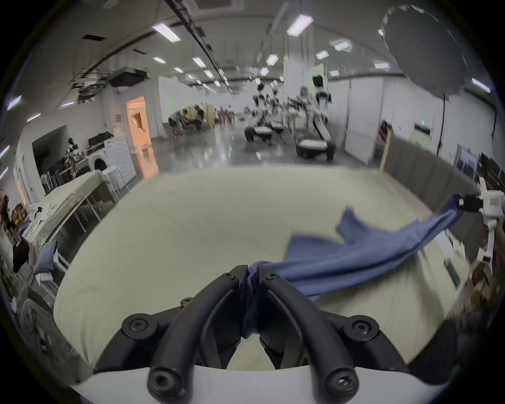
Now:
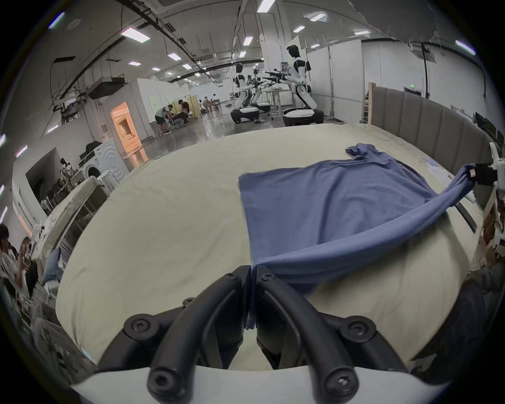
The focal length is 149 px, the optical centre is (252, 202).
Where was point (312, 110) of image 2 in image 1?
[325, 143]
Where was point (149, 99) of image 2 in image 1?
[167, 98]
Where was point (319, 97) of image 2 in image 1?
[333, 127]
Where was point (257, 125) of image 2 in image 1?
[268, 147]
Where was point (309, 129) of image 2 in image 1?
[324, 173]
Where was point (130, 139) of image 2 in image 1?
[140, 134]
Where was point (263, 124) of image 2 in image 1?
[274, 146]
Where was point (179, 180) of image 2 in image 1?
[200, 212]
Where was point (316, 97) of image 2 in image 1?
[330, 127]
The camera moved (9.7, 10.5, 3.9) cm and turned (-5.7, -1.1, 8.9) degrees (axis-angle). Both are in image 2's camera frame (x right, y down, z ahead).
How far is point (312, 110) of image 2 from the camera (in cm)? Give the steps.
Same point in image 1: (325, 143)
Lens distortion: too large to triangulate
Depth by eye: about 212.7 cm
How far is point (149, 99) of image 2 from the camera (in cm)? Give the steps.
Same point in image 1: (167, 98)
Lens distortion: too large to triangulate
Depth by eye: about 475.6 cm
